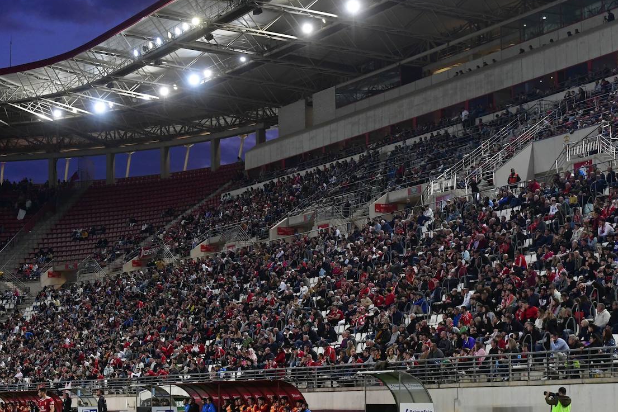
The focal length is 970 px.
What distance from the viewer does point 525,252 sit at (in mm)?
28165

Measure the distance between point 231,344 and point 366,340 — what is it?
8173mm

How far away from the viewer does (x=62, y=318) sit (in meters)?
53.8

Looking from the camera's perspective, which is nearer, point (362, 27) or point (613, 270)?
point (613, 270)

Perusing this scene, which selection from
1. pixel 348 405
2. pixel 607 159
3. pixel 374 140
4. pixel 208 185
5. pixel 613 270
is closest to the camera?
pixel 613 270

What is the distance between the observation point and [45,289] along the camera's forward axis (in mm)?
61107

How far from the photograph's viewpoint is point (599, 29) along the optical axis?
43.4 meters

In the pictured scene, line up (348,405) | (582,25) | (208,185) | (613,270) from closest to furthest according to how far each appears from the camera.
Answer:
(613,270)
(348,405)
(582,25)
(208,185)

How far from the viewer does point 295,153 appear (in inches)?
2416

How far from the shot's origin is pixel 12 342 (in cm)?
5328

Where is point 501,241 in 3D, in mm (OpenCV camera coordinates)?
(5716, 1063, 28797)

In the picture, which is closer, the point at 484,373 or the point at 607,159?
the point at 484,373

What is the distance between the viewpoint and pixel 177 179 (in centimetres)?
7117

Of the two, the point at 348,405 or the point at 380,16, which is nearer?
the point at 348,405

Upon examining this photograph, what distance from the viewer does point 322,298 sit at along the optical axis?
3492 cm

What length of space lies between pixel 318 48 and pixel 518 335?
112 feet

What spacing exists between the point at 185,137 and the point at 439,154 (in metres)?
33.2

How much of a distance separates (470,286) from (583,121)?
455 inches

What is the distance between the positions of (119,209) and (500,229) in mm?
45321

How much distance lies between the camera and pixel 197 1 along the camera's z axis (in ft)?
152

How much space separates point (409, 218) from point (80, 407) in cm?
1405

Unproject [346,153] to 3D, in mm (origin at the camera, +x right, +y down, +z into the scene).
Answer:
(2153, -3018, 55982)

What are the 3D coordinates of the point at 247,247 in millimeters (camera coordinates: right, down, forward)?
(-3021, 2035, 47994)
